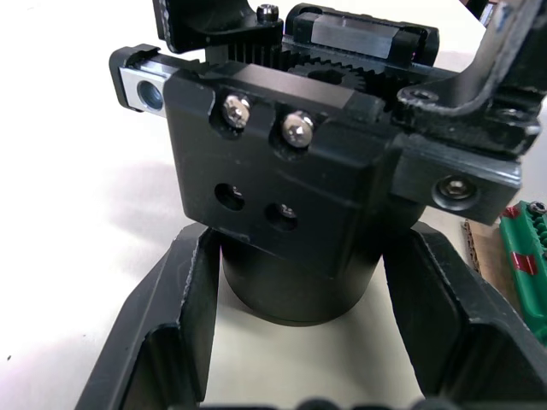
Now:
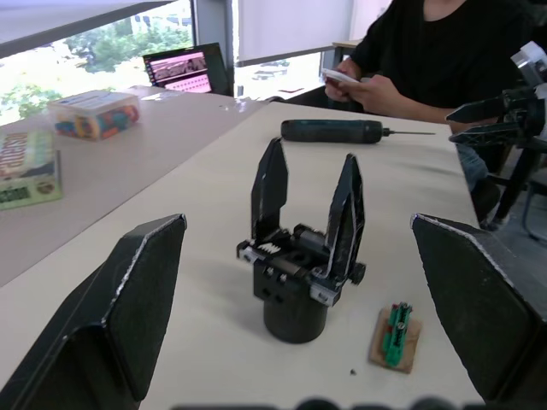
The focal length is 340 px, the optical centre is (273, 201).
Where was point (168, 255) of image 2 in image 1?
on the gripper
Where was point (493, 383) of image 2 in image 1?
on the gripper
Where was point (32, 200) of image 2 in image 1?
out of view
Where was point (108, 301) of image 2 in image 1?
on the gripper
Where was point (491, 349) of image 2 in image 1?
on the gripper
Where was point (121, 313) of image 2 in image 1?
on the gripper
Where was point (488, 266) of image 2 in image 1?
on the gripper
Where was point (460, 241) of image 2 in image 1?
on the gripper
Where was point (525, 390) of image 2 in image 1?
on the gripper
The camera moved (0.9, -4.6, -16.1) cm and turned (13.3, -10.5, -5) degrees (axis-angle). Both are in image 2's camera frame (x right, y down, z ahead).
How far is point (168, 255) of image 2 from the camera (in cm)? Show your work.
Match in image 1: it moves with the camera, so can't triangulate
Depth by eye ≈ 8.7 cm
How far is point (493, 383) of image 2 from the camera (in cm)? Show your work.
Match in image 1: it moves with the camera, so can't triangulate
Depth by eye ≈ 6.8 cm
